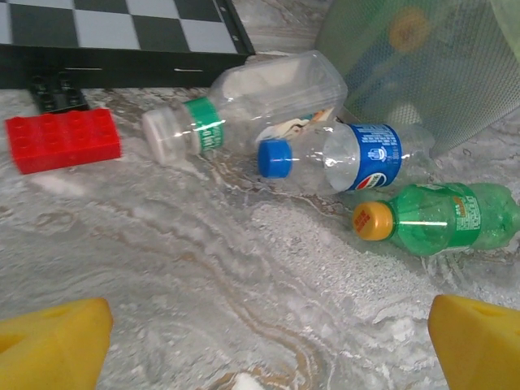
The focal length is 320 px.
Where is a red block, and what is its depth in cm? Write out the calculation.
Pixel: (63, 140)
Edges: (59, 114), (68, 167)
Apparent size = √((68 - 59)² + (167 - 114)²) = 54 px
Real size ≈ 3.6 cm
Depth = focal length · real size / apparent size = 320 · 3.6 / 54 = 21.3 cm
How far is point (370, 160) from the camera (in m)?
0.25
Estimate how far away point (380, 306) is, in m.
0.25
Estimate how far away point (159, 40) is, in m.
0.25
